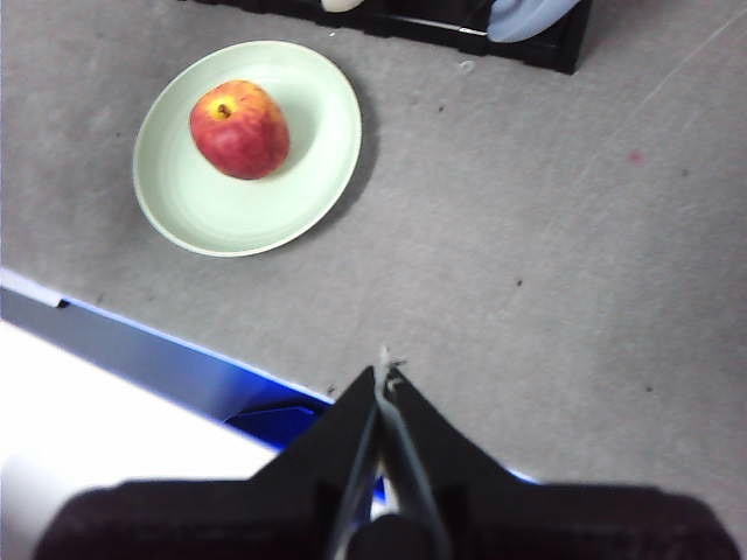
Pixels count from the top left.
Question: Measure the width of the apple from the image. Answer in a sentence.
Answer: A gripper closing on the apple needs an opening of about 6.9 cm.

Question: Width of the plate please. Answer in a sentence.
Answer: The plate measures 20.3 cm across.

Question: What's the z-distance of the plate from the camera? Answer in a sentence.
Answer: From where the picture was taken, the plate is about 45.3 cm away.

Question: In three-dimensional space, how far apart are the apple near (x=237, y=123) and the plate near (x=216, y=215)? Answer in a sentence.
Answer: The segment joining the apple near (x=237, y=123) and the plate near (x=216, y=215) has a length of 9.3 cm.

